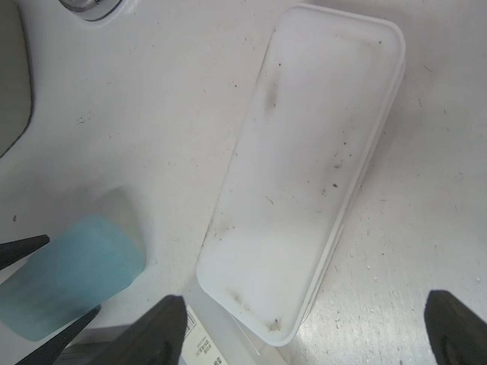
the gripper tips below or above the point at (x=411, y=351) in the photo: above
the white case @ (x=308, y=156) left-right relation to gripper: right
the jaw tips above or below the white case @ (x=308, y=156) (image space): below
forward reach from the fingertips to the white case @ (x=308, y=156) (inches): 3
